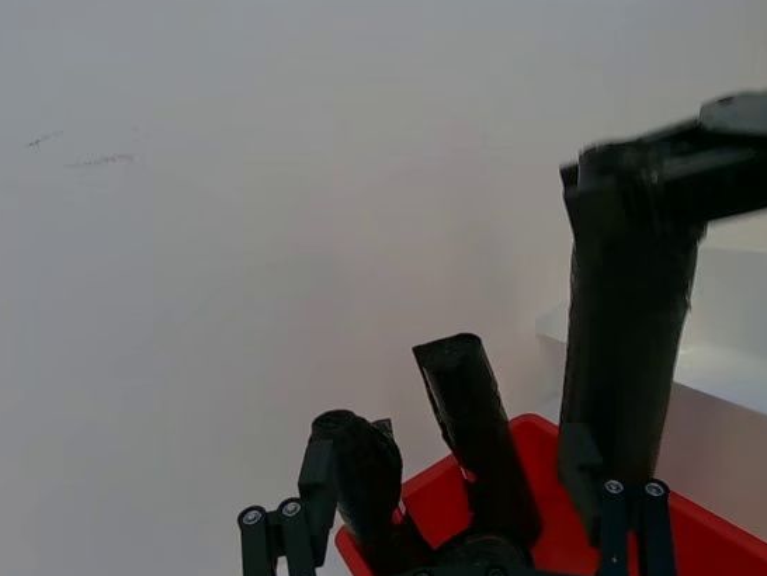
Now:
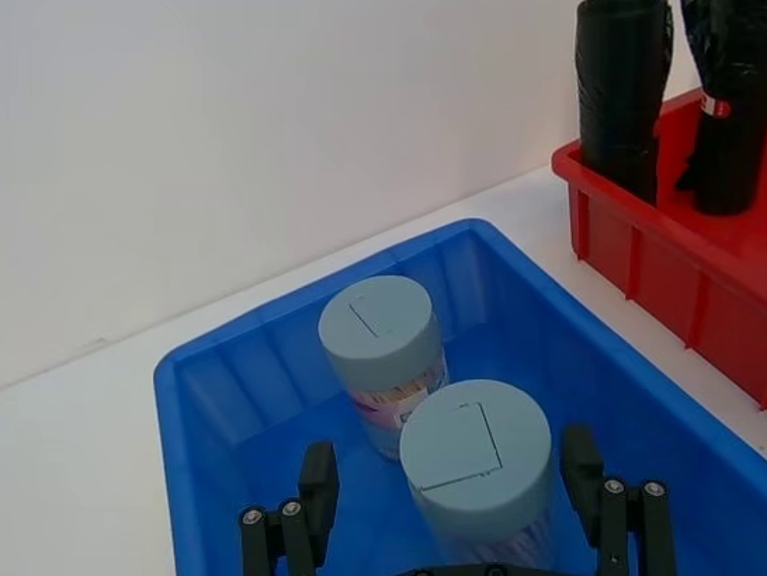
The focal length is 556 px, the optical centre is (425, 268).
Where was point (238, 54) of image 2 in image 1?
[56, 492]
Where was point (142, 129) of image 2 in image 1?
out of view
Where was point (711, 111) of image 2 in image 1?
[464, 477]
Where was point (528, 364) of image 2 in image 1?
out of view
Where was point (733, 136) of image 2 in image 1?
[488, 497]
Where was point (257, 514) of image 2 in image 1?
on the gripper
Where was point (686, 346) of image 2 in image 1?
out of view
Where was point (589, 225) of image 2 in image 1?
out of view
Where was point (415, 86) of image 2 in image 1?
[229, 475]
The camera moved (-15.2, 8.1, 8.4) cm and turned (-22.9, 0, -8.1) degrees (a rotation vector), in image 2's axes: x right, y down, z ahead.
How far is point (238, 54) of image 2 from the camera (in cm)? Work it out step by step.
Same point in image 1: (56, 492)
Lens distortion: small
Corrected for the turn = (56, 492) rotated by (22.9, 0, 8.1) degrees = (66, 209)
Disparity in x = 66 - 238 = -172 px
Pixels from centre = 66 - 425 = -359 px
Depth = (focal length * move right - pixels from centre * move ahead) / disparity = (556 * (-15.2) - (-359) * 8.4) / (-172) = (-8451.2 - (-3015.6)) / (-172) = -5435.6 / (-172) = 31.6 cm
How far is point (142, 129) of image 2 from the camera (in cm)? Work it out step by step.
Same point in image 1: out of view, so can't triangulate
Depth by eye ≈ 30.8 cm
